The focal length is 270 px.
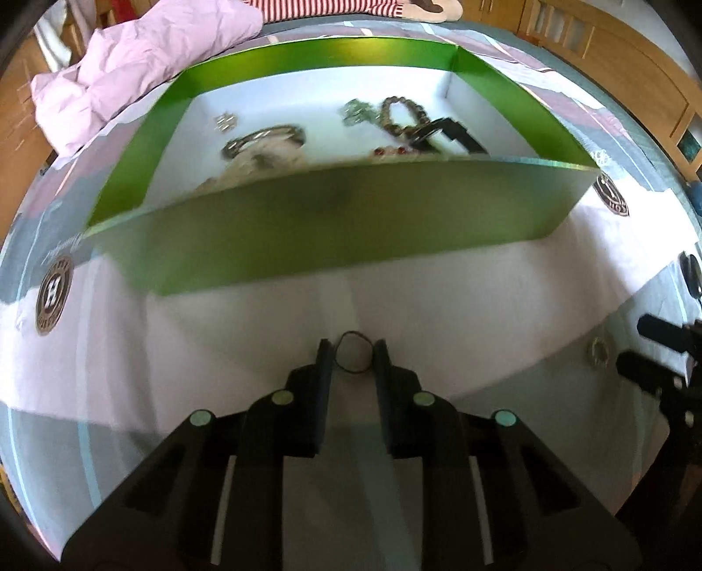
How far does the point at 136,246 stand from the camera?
0.091 m

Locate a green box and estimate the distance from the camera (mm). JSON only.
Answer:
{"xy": [333, 229], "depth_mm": 113}

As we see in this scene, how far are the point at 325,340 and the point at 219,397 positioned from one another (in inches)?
2.49

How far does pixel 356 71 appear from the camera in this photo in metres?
0.207

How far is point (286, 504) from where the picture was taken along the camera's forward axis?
3.61 inches

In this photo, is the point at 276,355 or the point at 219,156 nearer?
the point at 276,355

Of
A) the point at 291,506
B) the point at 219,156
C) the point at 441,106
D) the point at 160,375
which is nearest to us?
the point at 291,506

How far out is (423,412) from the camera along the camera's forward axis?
74 mm

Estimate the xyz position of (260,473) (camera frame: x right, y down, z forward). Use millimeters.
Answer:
(-21, 46, 49)

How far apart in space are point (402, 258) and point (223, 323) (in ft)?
0.345

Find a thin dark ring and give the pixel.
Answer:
(353, 353)

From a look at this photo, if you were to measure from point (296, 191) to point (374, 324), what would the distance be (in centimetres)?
7.6

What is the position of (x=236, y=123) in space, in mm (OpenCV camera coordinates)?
(-112, -152, 216)

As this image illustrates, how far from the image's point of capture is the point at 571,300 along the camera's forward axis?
138 millimetres

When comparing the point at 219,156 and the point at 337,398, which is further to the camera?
the point at 219,156

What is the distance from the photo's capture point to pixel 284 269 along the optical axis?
0.136 m

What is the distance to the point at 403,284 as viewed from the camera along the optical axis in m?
0.143

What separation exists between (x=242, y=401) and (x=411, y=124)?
249 mm

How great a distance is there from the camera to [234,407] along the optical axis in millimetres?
113
